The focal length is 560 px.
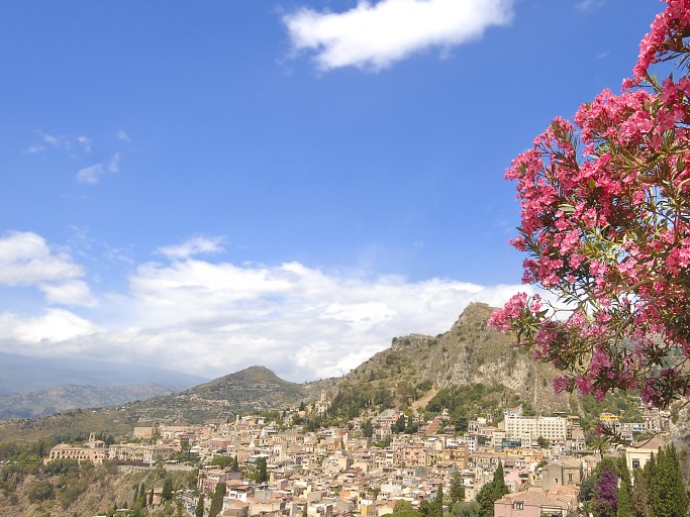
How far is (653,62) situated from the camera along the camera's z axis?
2.97 meters

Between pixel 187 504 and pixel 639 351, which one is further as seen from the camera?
pixel 187 504

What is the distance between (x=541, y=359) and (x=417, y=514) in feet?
151

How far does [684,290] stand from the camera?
2944mm

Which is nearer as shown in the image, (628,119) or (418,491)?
(628,119)

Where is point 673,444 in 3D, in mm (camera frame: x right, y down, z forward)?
(25898, 14703, 39987)

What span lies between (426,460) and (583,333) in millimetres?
79105

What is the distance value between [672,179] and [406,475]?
72.4 m

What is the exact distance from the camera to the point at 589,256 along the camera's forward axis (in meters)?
3.13

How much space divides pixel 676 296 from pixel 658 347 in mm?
772

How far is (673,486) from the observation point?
2850cm

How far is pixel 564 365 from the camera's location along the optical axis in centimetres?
398

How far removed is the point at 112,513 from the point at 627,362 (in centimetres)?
7352

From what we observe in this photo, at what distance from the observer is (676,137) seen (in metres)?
3.00

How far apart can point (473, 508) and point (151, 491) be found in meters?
53.4

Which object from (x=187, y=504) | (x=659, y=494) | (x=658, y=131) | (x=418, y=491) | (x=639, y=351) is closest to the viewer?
(x=658, y=131)

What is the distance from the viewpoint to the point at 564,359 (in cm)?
399

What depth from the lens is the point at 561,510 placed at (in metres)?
38.1

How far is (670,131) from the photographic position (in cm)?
291

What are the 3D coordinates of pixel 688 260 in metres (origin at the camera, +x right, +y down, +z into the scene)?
(1.77, 0.01, 2.65)

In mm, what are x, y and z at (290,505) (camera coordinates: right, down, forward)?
(-5611, 27180, 61759)

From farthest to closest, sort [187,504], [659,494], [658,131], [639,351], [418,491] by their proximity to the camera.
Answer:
[187,504]
[418,491]
[659,494]
[639,351]
[658,131]

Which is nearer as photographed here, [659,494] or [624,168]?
[624,168]
